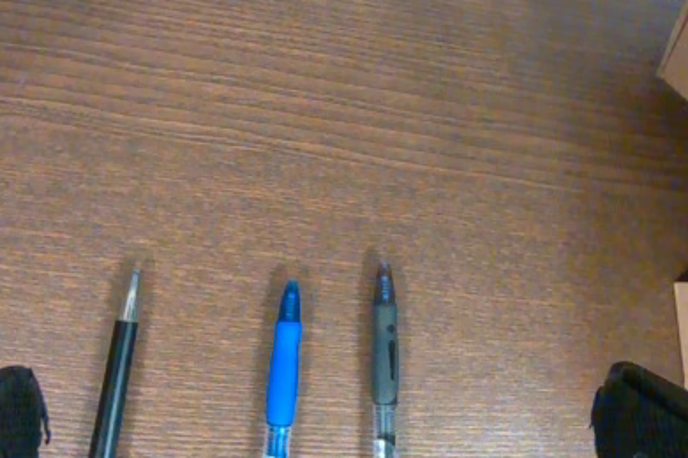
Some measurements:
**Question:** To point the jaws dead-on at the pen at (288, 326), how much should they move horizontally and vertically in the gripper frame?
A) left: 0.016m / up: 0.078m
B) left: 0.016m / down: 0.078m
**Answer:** B

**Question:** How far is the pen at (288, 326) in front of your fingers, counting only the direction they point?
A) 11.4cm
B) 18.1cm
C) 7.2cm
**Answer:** A

